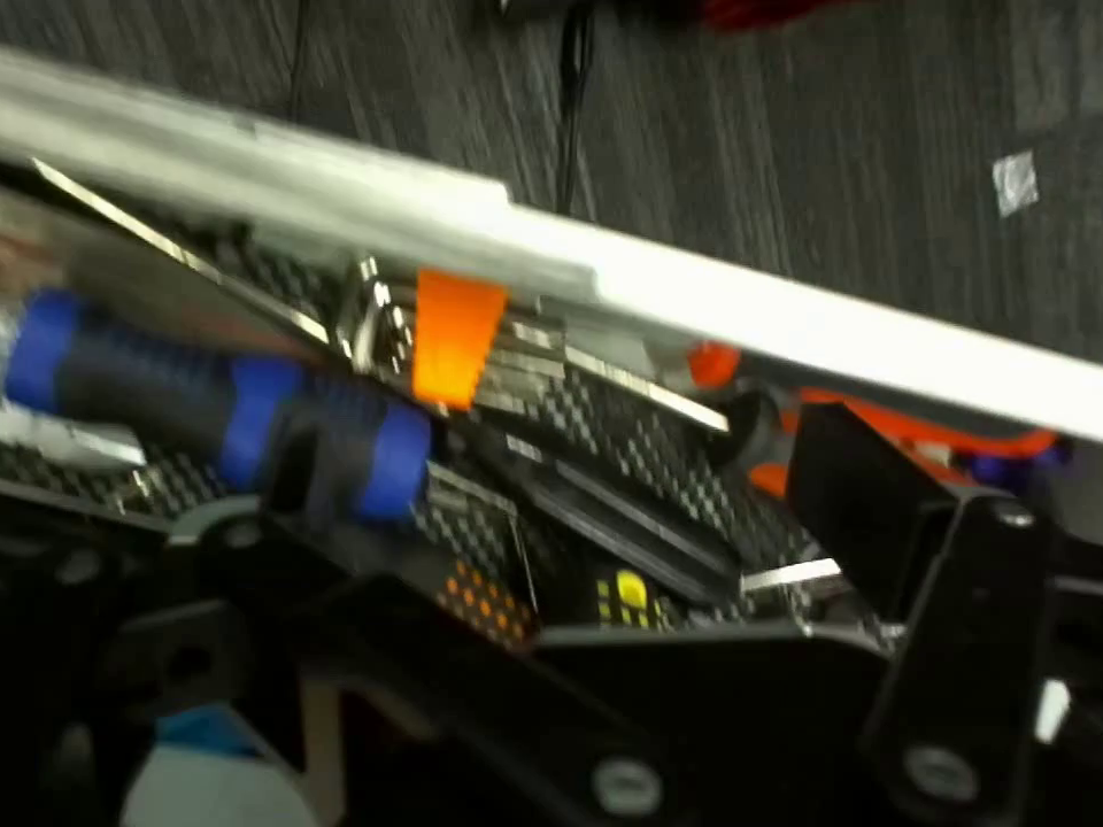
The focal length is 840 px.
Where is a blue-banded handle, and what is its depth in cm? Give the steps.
Location: (237, 409)
Endpoints: (13, 348), (424, 473)
Apparent size = √((424 − 13)² + (473 − 348)²) = 430 px
Real size ≈ 12.0 cm
Depth = focal length × real size / apparent size = 840 × 12.0 / 430 = 23.4 cm
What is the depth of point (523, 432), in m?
0.270
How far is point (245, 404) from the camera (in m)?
0.238
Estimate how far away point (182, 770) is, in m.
0.224
